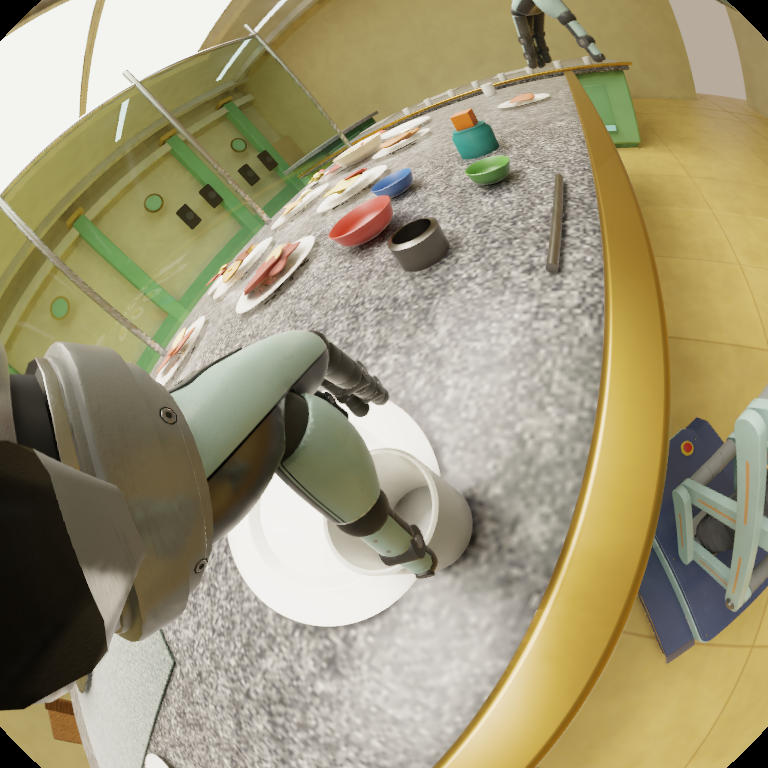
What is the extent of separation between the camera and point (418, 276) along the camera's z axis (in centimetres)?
50.2

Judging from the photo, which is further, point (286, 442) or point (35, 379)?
point (286, 442)

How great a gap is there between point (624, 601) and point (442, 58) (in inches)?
270.95

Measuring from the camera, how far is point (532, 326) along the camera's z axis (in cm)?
32.5

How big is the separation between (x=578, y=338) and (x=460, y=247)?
28.6 cm

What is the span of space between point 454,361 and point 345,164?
6.000 ft

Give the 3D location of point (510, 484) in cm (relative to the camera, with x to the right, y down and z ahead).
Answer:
(11.2, 8.9, 24.9)

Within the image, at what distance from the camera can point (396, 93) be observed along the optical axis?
432.4 cm

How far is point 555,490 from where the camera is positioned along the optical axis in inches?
8.79

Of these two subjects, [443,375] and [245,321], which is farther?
[245,321]

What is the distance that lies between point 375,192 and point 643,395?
2.810 ft

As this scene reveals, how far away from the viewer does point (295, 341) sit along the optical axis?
11.1 cm

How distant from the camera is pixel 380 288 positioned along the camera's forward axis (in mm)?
545

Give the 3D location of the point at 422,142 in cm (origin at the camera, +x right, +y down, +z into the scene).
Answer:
(18.6, -116.7, 117.5)

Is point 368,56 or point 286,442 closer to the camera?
point 286,442

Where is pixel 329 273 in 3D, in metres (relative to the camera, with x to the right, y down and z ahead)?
(-0.133, -0.270, 0.718)

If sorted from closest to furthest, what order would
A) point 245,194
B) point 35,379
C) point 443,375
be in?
point 35,379 → point 443,375 → point 245,194

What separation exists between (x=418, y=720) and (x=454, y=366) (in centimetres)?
37.7

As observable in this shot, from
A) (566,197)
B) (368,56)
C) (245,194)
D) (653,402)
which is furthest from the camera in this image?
(368,56)

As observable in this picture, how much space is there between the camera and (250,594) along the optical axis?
321 mm

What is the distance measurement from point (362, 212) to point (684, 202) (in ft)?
7.67

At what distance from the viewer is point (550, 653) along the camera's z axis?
131 mm

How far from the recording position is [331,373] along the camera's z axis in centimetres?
15.4
